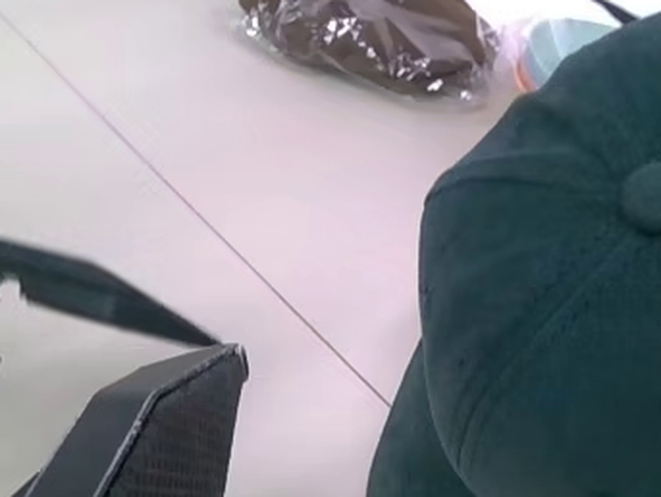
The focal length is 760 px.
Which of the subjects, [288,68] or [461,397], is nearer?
[461,397]

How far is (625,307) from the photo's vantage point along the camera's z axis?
17.0 cm

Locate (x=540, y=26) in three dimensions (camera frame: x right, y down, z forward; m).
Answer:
(0.174, -0.184, 0.630)

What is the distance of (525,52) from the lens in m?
0.632

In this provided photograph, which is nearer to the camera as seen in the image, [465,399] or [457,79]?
[465,399]

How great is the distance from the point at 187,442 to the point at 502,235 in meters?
0.133

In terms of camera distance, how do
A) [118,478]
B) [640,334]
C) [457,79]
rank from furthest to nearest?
[457,79] → [640,334] → [118,478]

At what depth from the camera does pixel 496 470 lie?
0.623 ft

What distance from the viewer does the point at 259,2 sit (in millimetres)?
685

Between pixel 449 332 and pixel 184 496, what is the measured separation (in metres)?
0.130

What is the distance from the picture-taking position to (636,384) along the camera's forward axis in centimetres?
16.6

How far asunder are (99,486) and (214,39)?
0.689 metres

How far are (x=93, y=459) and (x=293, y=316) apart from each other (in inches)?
15.40

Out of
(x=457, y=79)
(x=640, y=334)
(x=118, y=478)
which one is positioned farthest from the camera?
(x=457, y=79)

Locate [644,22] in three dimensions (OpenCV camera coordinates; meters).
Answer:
(0.089, -0.064, 0.213)

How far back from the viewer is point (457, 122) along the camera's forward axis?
2.257 ft

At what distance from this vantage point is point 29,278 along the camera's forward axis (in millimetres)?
222

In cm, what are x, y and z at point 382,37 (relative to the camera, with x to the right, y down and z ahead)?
(4.5, -17.7, 65.4)

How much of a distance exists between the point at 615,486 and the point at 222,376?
0.115m

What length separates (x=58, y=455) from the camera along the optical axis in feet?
0.235

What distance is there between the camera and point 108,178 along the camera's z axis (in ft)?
1.745

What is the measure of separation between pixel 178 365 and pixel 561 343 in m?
0.111
